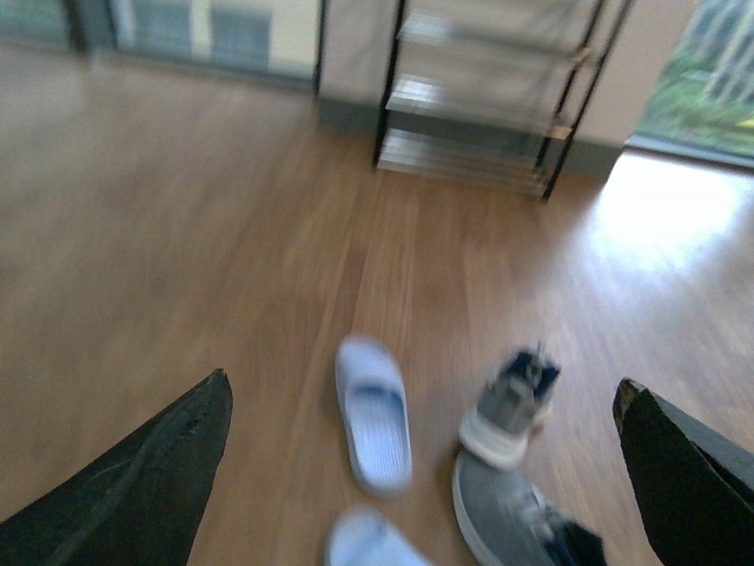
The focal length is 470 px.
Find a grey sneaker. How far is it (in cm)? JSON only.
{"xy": [514, 403], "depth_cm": 58.7}
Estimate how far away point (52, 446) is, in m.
0.554
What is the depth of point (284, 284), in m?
0.843
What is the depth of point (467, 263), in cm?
97.8
